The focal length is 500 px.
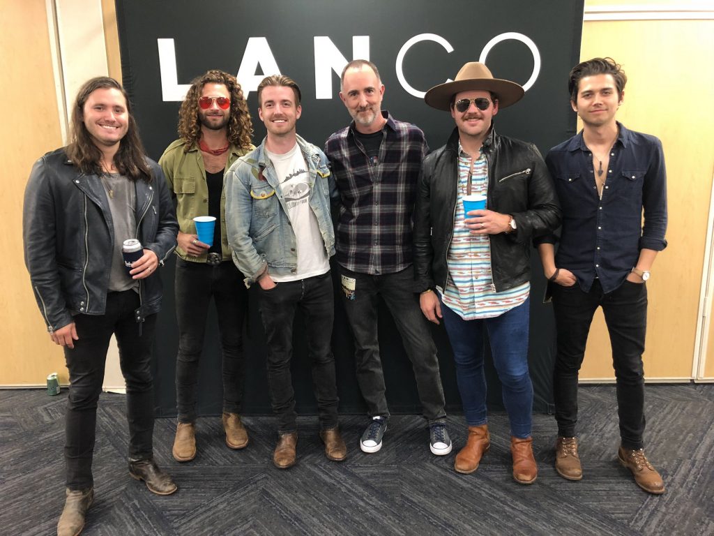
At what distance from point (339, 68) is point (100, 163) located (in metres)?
1.41

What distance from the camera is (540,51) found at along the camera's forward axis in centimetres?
280

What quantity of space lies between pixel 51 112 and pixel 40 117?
0.27ft

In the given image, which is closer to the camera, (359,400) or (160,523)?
(160,523)

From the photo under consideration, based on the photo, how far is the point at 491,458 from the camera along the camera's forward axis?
265 centimetres

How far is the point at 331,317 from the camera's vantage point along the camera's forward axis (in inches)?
103

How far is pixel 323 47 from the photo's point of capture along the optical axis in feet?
9.23

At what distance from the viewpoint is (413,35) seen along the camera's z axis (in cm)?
279

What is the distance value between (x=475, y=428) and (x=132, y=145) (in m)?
2.15

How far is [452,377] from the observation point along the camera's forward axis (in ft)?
10.3

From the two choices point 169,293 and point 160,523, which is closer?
point 160,523

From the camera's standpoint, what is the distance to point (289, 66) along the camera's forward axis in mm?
2840

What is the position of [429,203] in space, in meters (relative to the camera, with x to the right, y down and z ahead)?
(0.35, -0.31, 2.41)

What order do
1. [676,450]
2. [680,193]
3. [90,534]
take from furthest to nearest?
[680,193]
[676,450]
[90,534]

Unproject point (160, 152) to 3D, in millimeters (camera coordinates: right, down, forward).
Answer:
(-1144, -670, 2920)

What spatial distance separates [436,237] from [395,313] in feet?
1.69

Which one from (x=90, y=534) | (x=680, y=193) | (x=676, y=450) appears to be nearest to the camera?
(x=90, y=534)

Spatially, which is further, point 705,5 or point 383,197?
point 705,5

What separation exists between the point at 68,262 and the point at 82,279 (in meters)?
0.09

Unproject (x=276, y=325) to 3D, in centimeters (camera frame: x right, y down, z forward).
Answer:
(-40, 29, 252)

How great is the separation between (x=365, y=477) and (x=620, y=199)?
1789 mm

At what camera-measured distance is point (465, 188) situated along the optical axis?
2.30 meters

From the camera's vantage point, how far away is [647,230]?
88.7 inches
